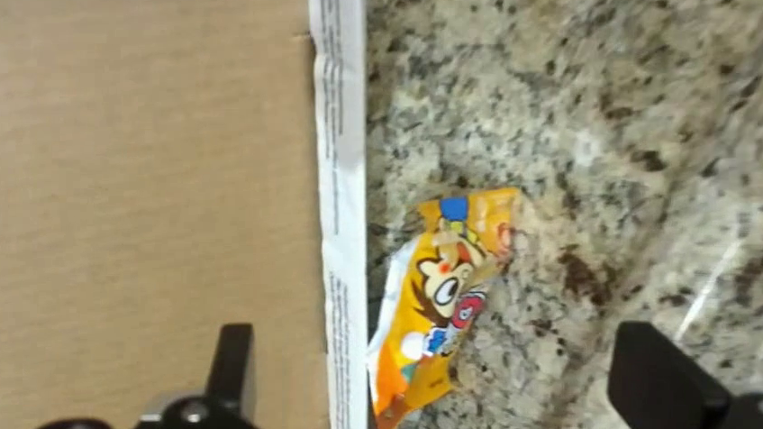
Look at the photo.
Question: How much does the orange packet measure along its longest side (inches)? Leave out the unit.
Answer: 5

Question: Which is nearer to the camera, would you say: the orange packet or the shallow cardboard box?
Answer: shallow cardboard box

